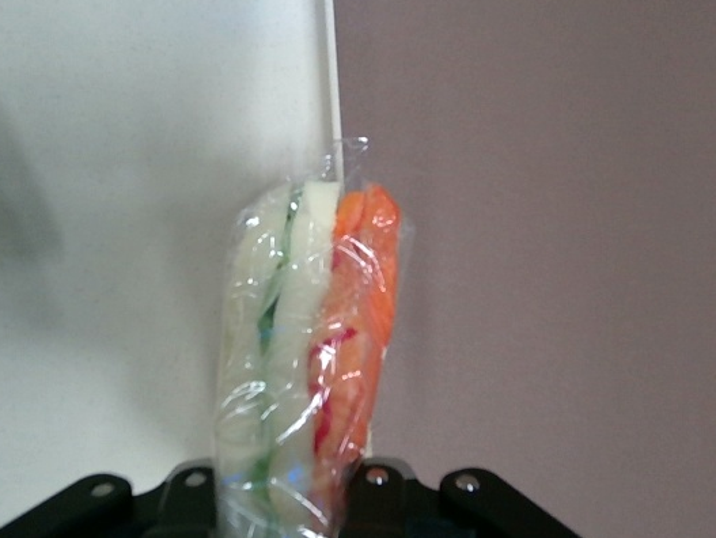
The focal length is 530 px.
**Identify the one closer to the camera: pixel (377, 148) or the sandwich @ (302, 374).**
the sandwich @ (302, 374)

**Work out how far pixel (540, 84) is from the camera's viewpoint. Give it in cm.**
23.4 centimetres

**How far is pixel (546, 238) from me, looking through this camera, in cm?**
24.1 centimetres

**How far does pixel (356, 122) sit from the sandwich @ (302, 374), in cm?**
12.3 centimetres

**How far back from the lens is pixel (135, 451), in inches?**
7.8 inches

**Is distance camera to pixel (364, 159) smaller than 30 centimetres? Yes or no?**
yes

